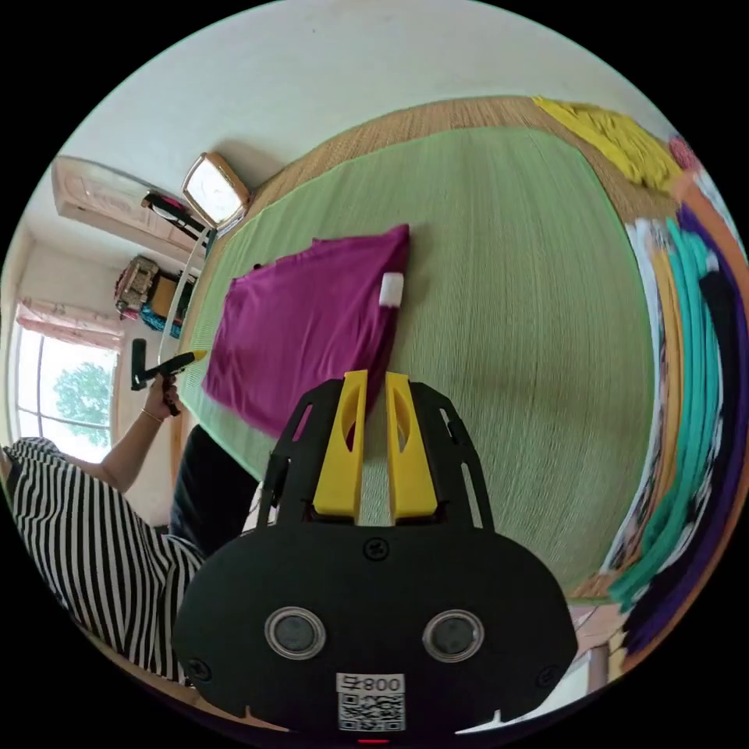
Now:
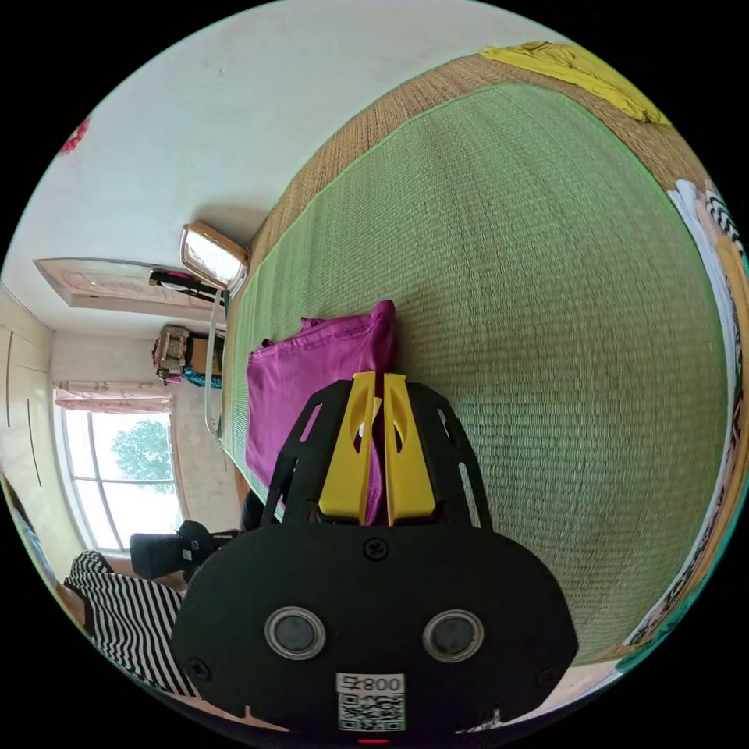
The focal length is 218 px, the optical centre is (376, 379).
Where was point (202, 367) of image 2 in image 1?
[163, 308]
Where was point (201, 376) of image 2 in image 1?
[159, 318]
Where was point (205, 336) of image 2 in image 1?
[174, 277]
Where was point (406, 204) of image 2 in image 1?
[430, 189]
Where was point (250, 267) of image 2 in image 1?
[250, 210]
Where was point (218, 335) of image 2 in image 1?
[189, 281]
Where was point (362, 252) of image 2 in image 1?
[382, 213]
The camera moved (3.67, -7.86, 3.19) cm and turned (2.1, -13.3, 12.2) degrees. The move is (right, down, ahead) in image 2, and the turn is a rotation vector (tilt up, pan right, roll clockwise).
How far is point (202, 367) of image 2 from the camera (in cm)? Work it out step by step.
Same point in image 1: (163, 308)
Lens distortion: too large to triangulate
Depth ≈ 167.9 cm
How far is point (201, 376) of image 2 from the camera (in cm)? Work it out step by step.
Same point in image 1: (159, 318)
Lens distortion: too large to triangulate
Depth ≈ 172.5 cm
